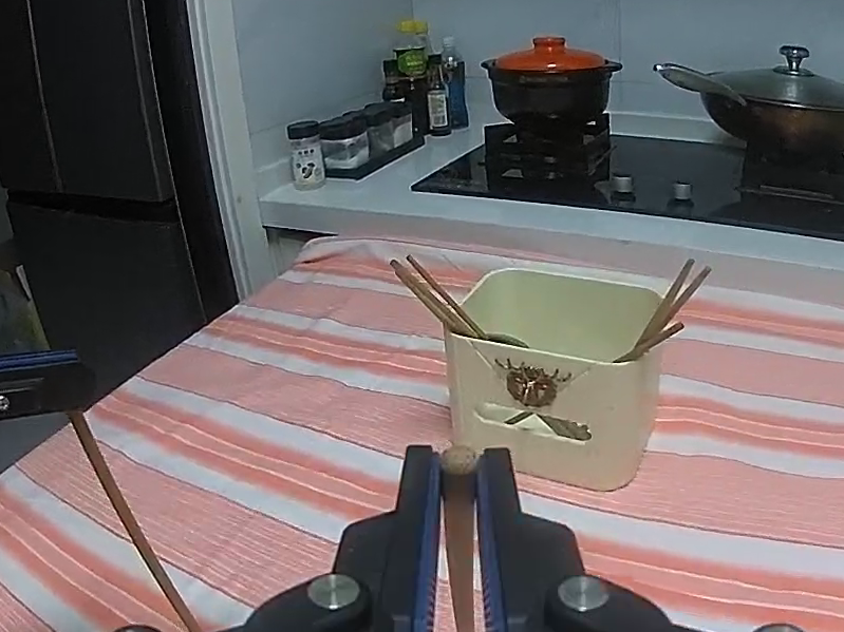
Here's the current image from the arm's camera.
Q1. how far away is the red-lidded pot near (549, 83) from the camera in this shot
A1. 100.4 centimeters or so.

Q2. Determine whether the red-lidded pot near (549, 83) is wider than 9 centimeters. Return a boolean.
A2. True

